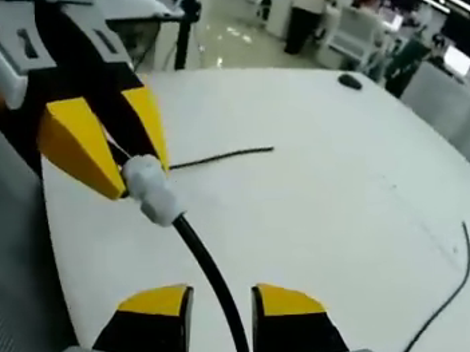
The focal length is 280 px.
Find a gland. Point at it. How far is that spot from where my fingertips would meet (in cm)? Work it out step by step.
Where the fingertips would meet: at (219, 279), depth ~ 12.5 cm
Gland: at (151, 190), depth ~ 11.8 cm
Forward = object depth - fingertip depth = 11.8 - 12.5 = -0.7 cm
Right of the fingertips ~ -2.9 cm
Down from the fingertips ~ -4.4 cm
Straight-line distance = sqrt(forward**2 + right**2 + down**2) = sqrt((-0.7)**2 + (-2.9)**2 + (-4.4)**2) = 5.3 cm
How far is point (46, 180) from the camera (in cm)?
35.0
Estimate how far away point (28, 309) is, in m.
0.207
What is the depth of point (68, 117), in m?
0.112
